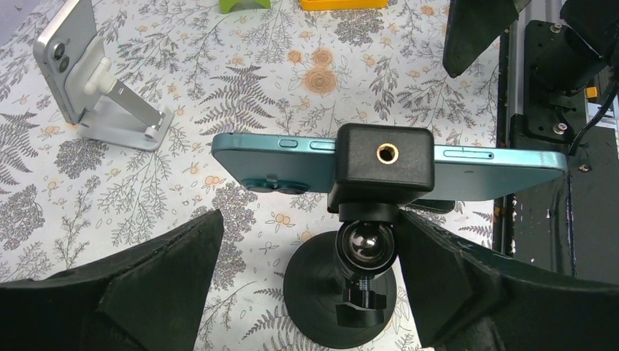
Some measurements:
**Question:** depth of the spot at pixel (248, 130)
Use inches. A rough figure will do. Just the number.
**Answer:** 16

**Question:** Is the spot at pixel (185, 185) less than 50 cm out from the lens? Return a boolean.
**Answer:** True

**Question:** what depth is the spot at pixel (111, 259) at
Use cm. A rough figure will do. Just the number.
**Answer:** 9

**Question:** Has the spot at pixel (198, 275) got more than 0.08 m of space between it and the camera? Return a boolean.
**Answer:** True

